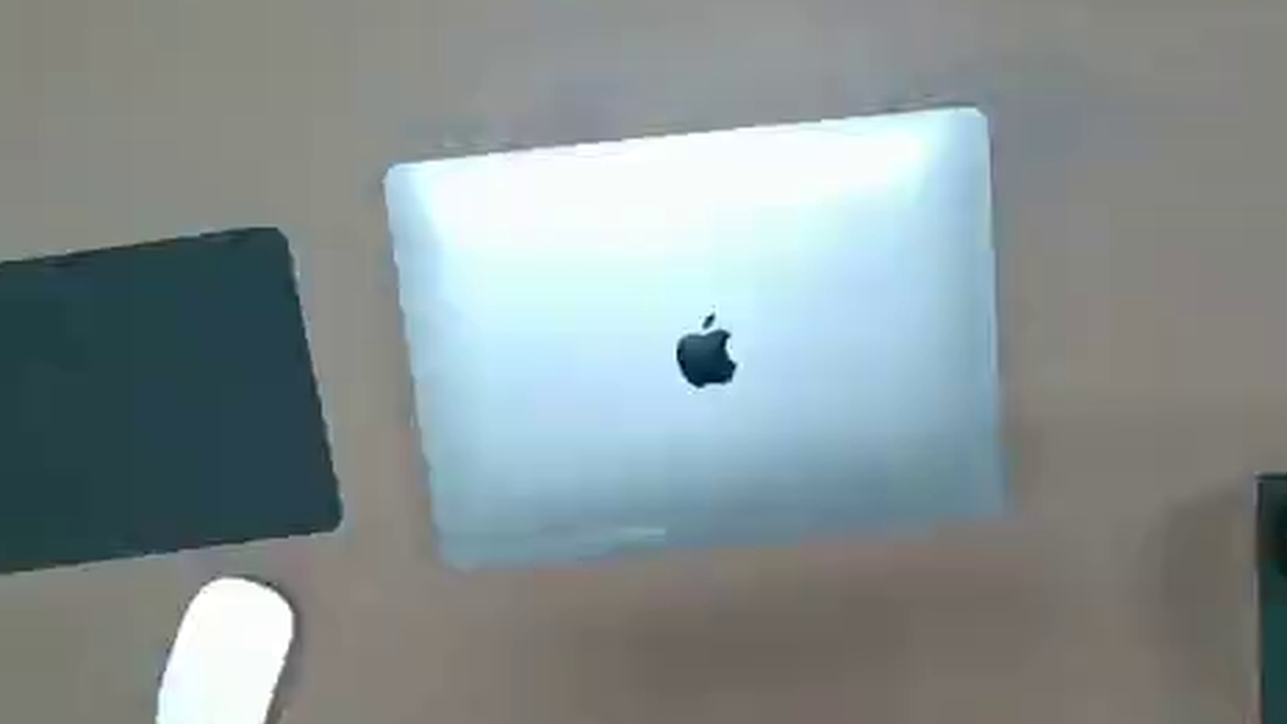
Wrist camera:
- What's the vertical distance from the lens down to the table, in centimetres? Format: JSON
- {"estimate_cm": 57.2}
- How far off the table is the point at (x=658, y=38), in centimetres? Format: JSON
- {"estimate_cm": 0.0}
